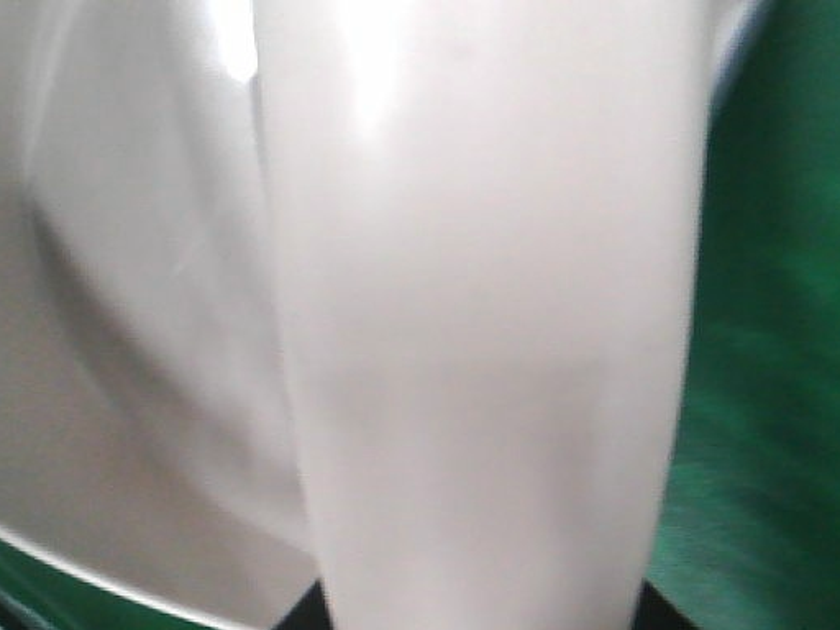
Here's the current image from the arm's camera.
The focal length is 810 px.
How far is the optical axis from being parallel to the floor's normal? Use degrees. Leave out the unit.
20

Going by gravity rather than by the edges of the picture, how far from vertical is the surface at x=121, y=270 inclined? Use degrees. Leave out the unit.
63

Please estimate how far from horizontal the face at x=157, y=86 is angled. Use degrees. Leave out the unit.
10

